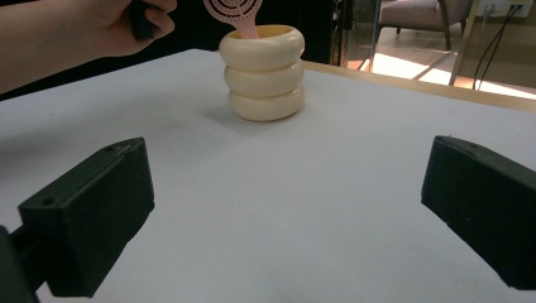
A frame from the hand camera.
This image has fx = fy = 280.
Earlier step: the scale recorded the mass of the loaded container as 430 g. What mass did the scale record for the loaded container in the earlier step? 430 g
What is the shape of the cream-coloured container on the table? It is shaped like a stack of three rounded rings.
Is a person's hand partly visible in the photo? Yes, part of a person's hand and forearm is visible.
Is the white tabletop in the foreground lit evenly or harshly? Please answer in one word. Evenly
Would a 20 cm slot accommodate the holder at (263, 78) widthwise? Answer yes or no. Yes
